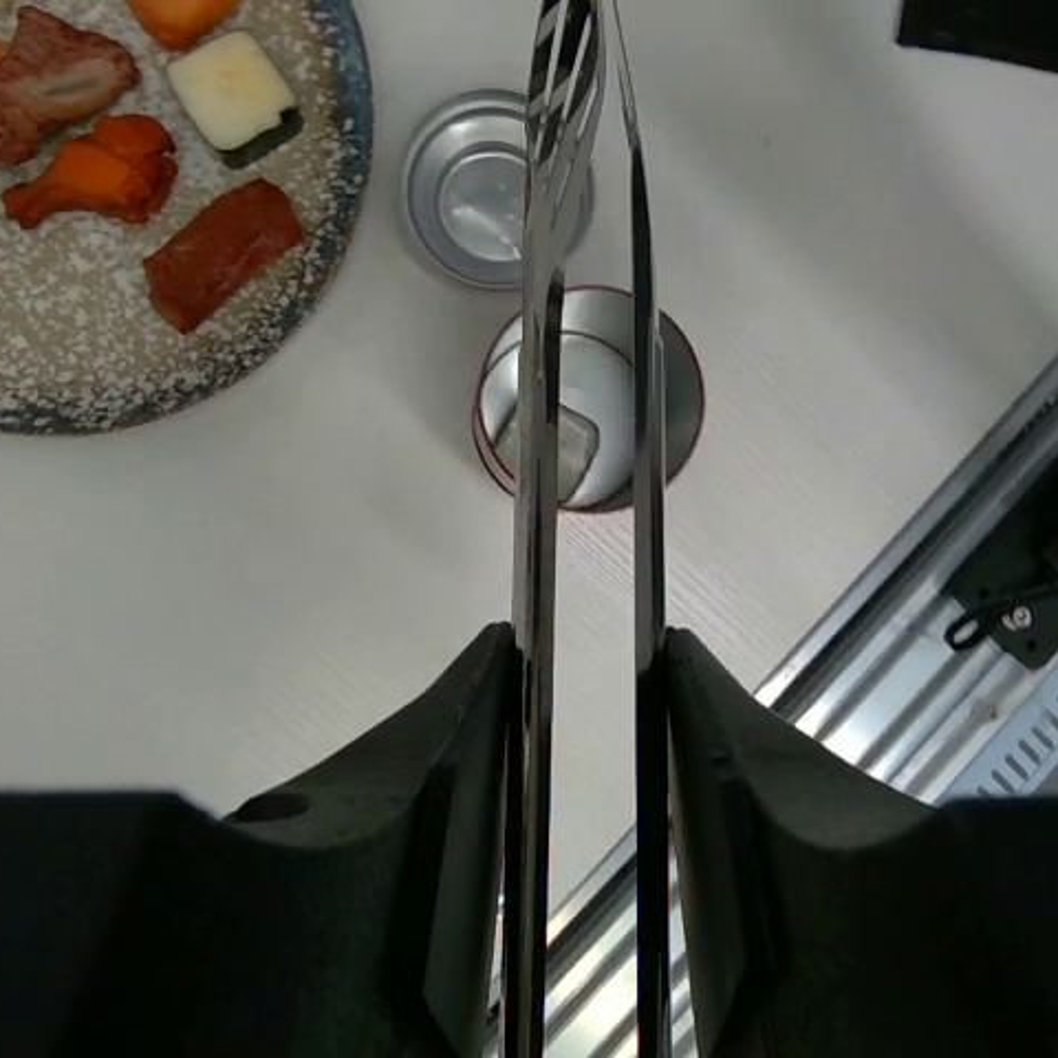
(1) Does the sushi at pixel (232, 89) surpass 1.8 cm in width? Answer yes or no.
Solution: yes
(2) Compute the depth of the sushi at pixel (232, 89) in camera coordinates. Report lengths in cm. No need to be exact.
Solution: roughly 35 cm
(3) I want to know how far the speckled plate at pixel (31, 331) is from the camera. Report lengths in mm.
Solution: roughly 366 mm
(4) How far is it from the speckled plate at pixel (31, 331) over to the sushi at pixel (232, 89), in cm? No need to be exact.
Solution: roughly 13 cm
